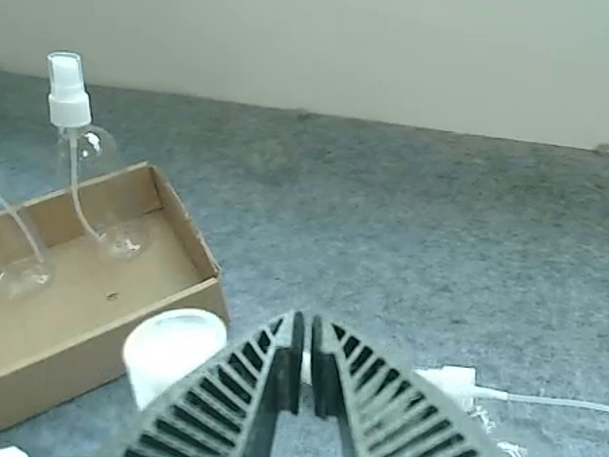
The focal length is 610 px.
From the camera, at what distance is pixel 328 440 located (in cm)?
32.1

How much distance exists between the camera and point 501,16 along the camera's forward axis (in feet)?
1.455

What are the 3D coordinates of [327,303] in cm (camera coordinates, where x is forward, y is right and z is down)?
(39.1, 1.5, 4.8)

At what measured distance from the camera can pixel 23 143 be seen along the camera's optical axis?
1.908 feet

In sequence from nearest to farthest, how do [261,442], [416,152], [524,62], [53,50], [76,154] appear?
[261,442] < [76,154] < [524,62] < [416,152] < [53,50]

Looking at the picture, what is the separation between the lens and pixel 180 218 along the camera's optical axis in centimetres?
42.6

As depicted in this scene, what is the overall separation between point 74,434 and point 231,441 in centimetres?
28.5

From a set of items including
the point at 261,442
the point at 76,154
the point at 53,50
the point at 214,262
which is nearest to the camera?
the point at 261,442

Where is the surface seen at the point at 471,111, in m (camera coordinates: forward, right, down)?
(0.503, 0.142, -0.099)

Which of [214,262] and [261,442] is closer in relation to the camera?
[261,442]

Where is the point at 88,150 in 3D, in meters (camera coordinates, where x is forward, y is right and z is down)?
(0.395, -0.136, -0.049)

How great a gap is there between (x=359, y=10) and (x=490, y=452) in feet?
1.487

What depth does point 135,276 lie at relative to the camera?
42.7 centimetres

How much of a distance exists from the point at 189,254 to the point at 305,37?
22.2 centimetres

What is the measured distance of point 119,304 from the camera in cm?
40.9

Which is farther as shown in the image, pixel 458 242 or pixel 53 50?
pixel 53 50

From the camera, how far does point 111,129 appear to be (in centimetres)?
58.5

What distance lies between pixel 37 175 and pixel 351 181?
0.893 ft

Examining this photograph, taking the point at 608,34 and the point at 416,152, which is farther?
the point at 416,152

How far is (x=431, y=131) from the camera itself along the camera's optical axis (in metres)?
0.524

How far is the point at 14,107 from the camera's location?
63.8cm

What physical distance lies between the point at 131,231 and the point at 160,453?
383mm

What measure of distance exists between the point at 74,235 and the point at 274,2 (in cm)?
24.9
